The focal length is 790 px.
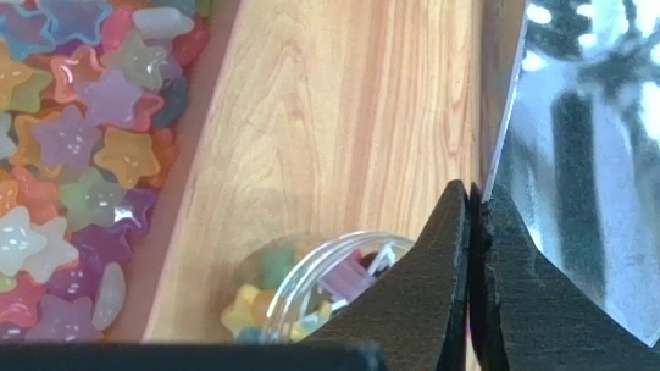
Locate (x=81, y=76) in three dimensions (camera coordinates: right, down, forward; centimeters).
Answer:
(-8.1, -3.7, 28.1)

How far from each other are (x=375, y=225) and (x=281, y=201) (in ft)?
0.154

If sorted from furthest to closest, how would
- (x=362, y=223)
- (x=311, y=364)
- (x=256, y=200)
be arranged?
(x=362, y=223) > (x=256, y=200) > (x=311, y=364)

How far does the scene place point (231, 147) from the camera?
13.05 inches

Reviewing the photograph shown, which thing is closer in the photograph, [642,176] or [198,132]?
[642,176]

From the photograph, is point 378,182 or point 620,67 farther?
point 378,182

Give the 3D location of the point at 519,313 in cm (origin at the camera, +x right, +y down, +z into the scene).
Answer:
(2.1, 1.4, 8.8)

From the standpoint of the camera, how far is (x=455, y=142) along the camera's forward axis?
15.30 inches

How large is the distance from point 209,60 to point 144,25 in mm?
25

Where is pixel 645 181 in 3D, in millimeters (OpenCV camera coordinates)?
(68, -1, 164)

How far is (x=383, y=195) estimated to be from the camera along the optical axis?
14.41 inches

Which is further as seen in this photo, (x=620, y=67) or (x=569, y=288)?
(x=620, y=67)

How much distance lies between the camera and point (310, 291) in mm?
299

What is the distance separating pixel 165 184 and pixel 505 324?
22.2 cm

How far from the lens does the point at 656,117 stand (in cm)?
16.6

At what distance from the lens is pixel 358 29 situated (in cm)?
36.4

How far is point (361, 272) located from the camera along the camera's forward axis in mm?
311

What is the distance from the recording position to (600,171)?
163mm

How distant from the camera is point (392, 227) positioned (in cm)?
36.7

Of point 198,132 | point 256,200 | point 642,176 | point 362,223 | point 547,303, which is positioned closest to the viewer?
point 547,303

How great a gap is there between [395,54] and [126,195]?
14.7 centimetres

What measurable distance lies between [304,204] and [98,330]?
9.6 cm

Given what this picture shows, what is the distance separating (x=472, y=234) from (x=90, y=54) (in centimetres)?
19.9
